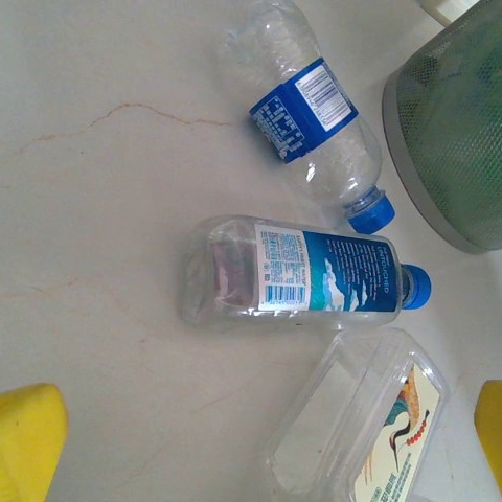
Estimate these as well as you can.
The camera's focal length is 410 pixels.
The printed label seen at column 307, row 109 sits 7.4 inches from the gripper's fingertips.
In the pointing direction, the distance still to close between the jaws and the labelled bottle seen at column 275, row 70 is 7.5 inches.
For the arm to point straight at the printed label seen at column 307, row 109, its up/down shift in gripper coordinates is 1.7 inches up.
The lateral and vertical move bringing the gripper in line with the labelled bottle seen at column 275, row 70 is 0.2 inches to the right and 2.5 inches up.
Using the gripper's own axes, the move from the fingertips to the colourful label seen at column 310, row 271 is 0.8 inches to the right, 0.9 inches down and 4.2 inches forward.
